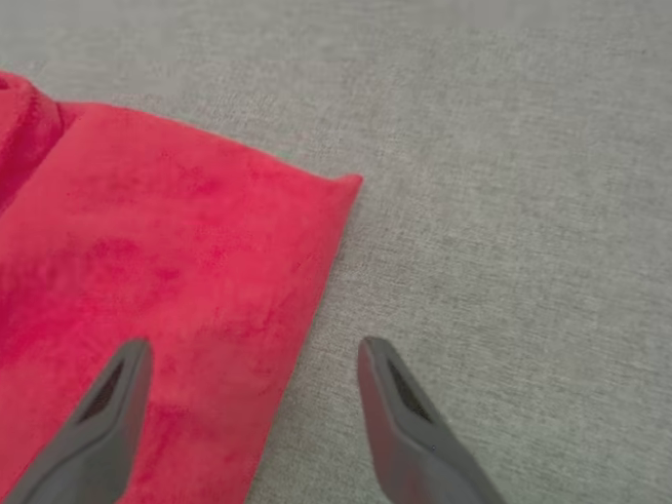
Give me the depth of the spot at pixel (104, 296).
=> 14.5cm.
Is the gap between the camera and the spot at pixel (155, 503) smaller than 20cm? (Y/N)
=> Y.
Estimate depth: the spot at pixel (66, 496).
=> 6.4cm.
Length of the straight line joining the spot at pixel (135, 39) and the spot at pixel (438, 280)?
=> 20.2cm.
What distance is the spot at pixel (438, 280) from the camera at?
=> 18.5cm.
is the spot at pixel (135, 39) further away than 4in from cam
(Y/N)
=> Y.
